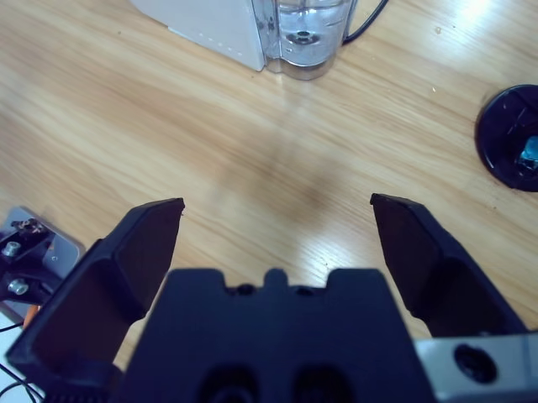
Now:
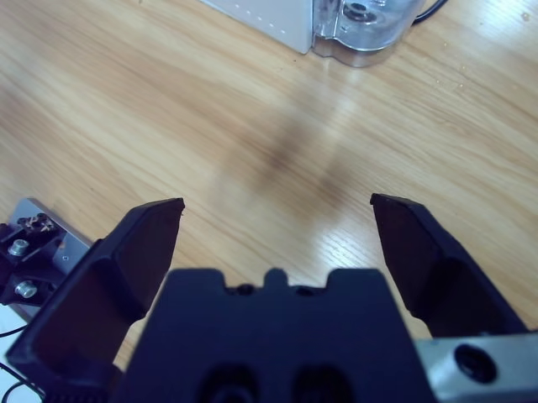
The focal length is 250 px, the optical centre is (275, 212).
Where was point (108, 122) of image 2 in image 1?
[93, 135]
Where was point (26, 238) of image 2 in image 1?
[18, 240]
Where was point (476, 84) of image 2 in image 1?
[399, 88]
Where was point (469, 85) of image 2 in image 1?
[394, 89]
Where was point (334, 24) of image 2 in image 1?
[278, 47]
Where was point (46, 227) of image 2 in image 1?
[37, 230]
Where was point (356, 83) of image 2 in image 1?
[304, 93]
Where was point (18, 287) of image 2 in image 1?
[10, 285]
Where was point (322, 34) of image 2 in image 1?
[271, 54]
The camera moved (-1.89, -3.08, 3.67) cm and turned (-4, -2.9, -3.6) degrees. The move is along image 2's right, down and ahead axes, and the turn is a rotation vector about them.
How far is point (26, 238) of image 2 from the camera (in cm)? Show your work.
In image 1: (18, 240)
Lens distortion: too large to triangulate
Depth ≈ 24.0 cm
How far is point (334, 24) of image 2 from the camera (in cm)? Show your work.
In image 1: (278, 47)
Lens distortion: small
With the camera's turn undone = (278, 47) rotated by (4, 2.9, 3.6) degrees = (303, 21)
Disparity in x = 303 - 334 = -31 px
Pixels from centre = 303 - 275 = 28 px
Depth = (focal length * move right - pixels from centre * move ahead) / disparity = (250 * (-1.89) - 28 * 3.67) / (-31) = (-472.5 - 102.76) / (-31) = -575.26 / (-31) = 18.6 cm
